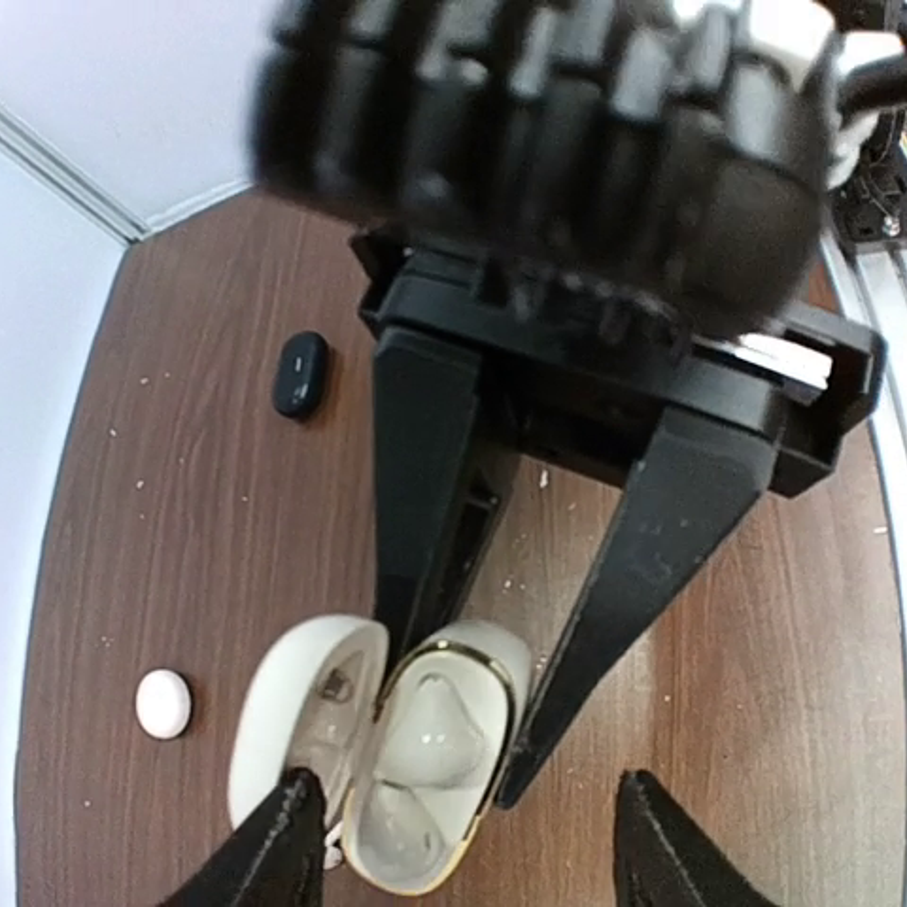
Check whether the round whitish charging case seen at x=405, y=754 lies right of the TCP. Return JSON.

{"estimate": false}

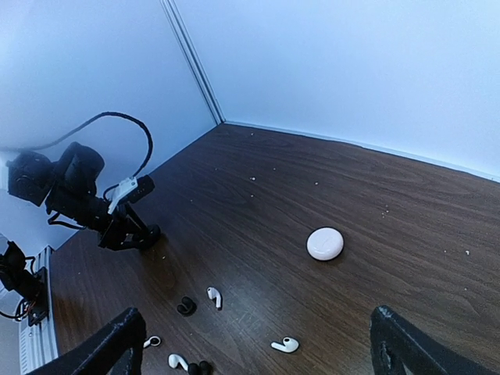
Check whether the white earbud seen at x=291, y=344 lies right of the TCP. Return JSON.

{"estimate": true}

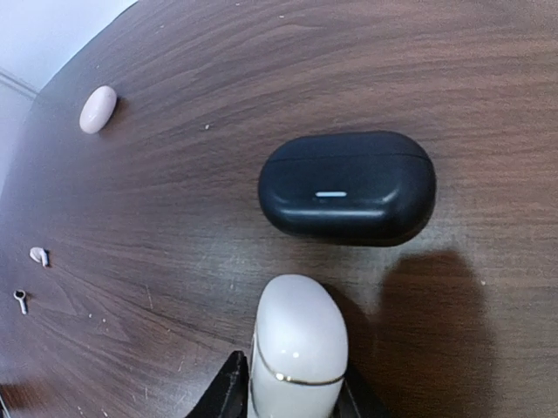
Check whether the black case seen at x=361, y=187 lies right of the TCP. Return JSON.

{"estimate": true}

